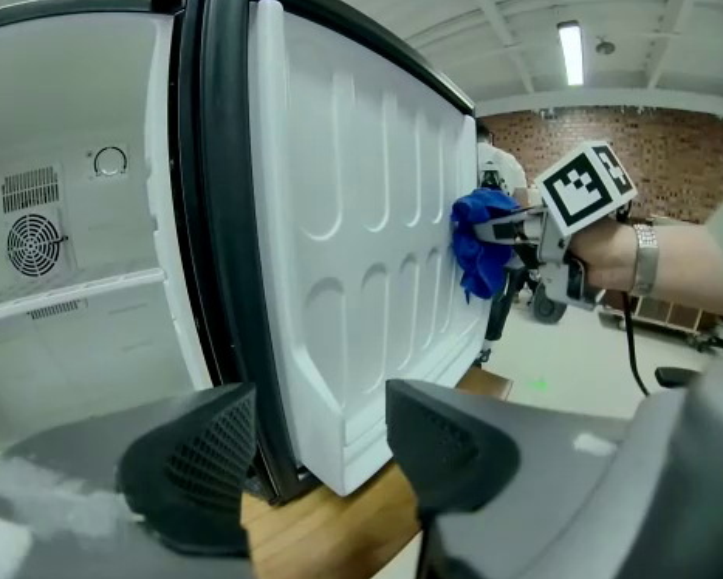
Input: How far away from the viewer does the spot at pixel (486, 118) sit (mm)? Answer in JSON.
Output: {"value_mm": 2696}
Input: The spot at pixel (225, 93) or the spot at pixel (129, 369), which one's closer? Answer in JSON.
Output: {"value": "spot at pixel (225, 93)"}
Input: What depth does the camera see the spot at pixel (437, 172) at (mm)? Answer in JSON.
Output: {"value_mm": 280}
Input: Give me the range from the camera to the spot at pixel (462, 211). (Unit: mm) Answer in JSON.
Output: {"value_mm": 287}
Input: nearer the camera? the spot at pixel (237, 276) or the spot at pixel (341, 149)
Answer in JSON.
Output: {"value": "spot at pixel (237, 276)"}
